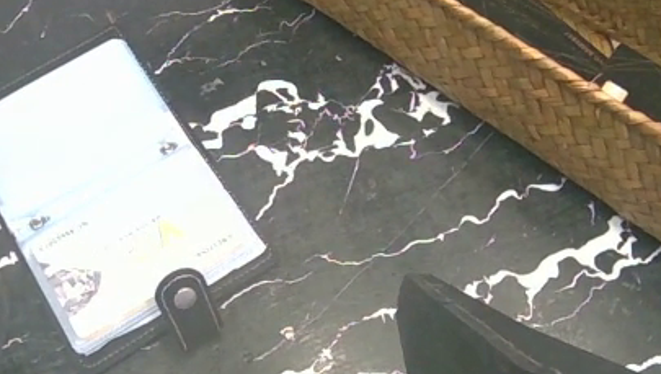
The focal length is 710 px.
Guess how far pixel (x=389, y=33) is from the lens. ~0.354 meters
Pixel (x=304, y=15) further away than pixel (x=139, y=319)? Write 1 for yes and 0 for no. 1
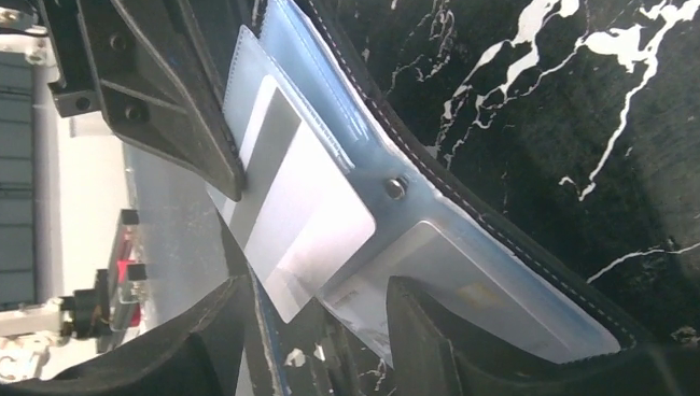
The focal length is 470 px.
Guess how far pixel (x=366, y=225) is from the lens. ~0.120 meters
Pixel (x=519, y=310) further away than pixel (x=362, y=32)? Write 1 for yes and 0 for no. 0
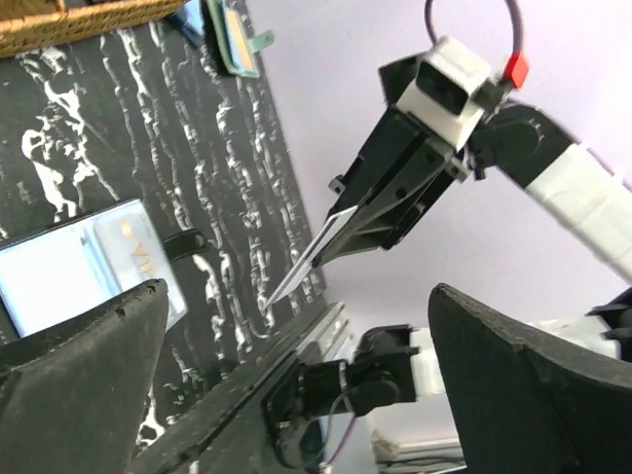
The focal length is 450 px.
Guess how far pixel (x=546, y=387) is from the lens. ~0.080 meters
Pixel (x=606, y=142) further away than pixel (x=553, y=165)? Write 1 for yes and 0 for no. 1
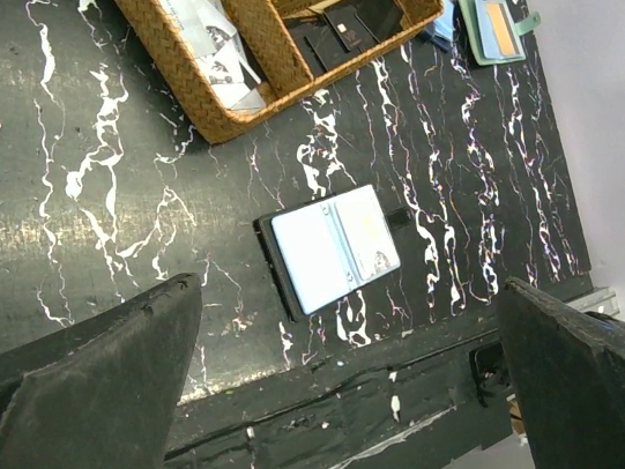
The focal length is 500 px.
Guess how far pixel (x=340, y=426) is from the lens. ~0.489 meters
Pixel (x=178, y=307) further away than pixel (x=80, y=175)? Write 1 for yes and 0 for no. 0
